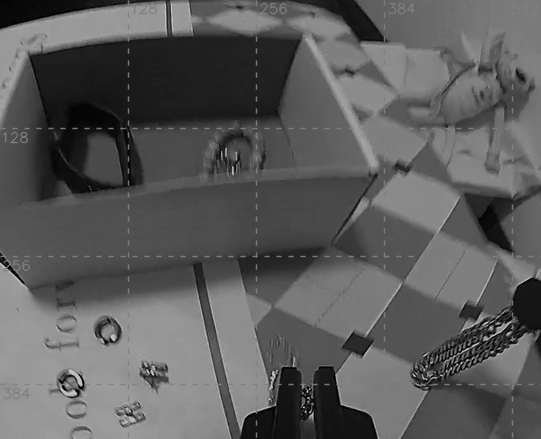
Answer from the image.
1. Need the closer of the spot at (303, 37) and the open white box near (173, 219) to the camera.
open white box near (173, 219)
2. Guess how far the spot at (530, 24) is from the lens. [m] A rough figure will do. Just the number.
0.62
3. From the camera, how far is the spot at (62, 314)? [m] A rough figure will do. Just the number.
0.18
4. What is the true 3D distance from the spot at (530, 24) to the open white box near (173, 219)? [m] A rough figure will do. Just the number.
0.85
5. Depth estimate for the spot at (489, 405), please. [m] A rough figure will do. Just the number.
0.18
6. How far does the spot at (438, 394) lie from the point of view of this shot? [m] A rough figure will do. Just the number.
0.18
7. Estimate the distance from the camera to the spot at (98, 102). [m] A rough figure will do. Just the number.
0.23
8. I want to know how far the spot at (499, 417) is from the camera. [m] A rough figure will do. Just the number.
0.17
